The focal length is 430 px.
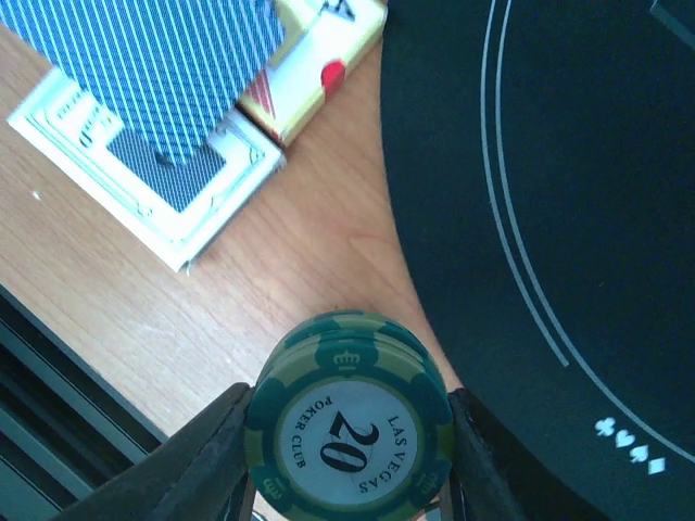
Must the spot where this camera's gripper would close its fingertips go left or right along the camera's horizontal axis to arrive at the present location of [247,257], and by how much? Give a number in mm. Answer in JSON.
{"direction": "left", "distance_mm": 47}

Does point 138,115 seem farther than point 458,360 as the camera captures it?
No

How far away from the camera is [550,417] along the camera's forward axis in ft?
0.65

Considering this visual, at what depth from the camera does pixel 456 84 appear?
0.615 ft

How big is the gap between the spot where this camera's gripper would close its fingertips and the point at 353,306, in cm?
10.0

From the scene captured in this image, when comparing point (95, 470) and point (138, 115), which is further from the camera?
point (95, 470)

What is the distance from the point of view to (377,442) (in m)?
0.08

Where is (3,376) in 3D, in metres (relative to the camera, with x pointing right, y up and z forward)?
(-0.157, -0.053, 0.192)

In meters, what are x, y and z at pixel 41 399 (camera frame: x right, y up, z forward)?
(-0.142, -0.065, 0.195)

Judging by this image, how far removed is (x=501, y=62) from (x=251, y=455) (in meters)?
0.19

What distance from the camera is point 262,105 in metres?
0.17

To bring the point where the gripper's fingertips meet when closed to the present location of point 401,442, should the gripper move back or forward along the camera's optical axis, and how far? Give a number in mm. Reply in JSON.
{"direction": "back", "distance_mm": 27}

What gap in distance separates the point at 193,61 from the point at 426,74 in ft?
0.32

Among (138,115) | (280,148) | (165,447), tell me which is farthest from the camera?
(280,148)

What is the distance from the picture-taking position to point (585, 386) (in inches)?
7.79

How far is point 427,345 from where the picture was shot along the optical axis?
0.643ft

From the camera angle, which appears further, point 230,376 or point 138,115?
point 230,376

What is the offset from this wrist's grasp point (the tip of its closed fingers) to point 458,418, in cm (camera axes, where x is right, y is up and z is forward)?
(1.9, 0.5, -1.9)

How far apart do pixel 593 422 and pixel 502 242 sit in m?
0.10

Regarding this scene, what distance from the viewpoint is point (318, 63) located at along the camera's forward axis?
0.546ft

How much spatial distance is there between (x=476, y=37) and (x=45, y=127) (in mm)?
183

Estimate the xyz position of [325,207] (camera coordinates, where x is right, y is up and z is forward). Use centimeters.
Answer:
(-1.0, 2.3, 19.1)

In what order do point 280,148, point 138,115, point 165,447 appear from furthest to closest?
point 280,148 > point 138,115 > point 165,447

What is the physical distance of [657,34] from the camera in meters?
0.19

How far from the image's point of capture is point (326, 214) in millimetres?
191

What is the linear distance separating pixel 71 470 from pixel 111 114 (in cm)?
16.4

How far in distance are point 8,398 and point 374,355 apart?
20.6 centimetres
